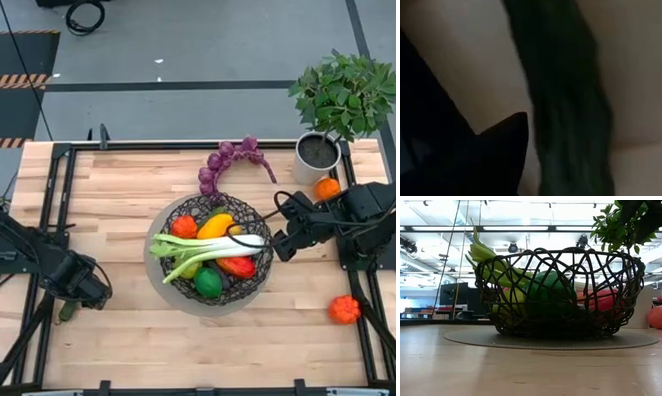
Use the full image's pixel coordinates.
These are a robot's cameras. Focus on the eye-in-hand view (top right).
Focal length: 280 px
**Question:** What depth would a depth sensor at the camera report for the surface at <632, 144>, in cm?
**Answer:** 12.9 cm.

**Question:** Give me the range from the camera to the cucumber @ <562, 93>. Measure in cm.
**Answer:** 10.3 cm.

**Question:** How far is the cucumber @ <562, 93> to the surface at <587, 115>, in cm?
**Answer:** 1.4 cm.

**Question:** What's the distance to the surface at <416, 18> from the camera position, in cm?
**Answer:** 11.8 cm.

